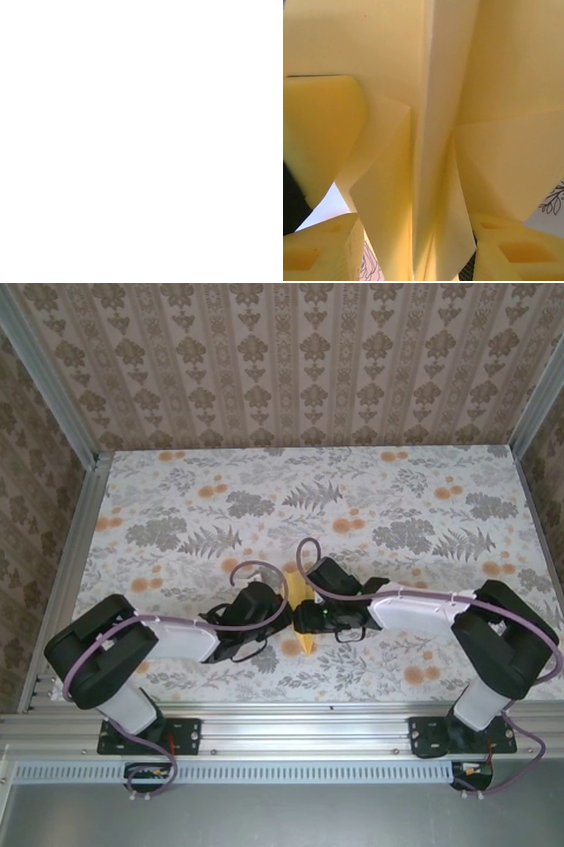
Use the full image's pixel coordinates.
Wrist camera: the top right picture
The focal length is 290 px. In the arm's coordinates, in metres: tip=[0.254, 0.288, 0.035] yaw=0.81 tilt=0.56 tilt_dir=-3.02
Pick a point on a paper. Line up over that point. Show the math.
Paper: at (537, 48)
Where the gripper would land: (411, 223)
Error right in the picture: about 0.036 m
Error up in the picture: about 0.055 m
Picture right, in the arm's axes = (cos(yaw), sin(yaw)) = (cos(0.81), sin(0.81)) = (0.689, 0.724)
Picture up, in the arm's axes = (-sin(yaw), cos(yaw)) = (-0.724, 0.689)
Move = error right * picture right + error up * picture up = 0.036 * (0.689, 0.724) + 0.055 * (-0.724, 0.689) = (-0.015, 0.064) m
New position = tip + move = (0.254, 0.288) + (-0.015, 0.064) = (0.239, 0.352) m
Distance to move = sqrt((-0.015)^2 + 0.064^2) = 0.066 m
Lined up already (within 0.02 m)? 0.066 >= 0.02, so no
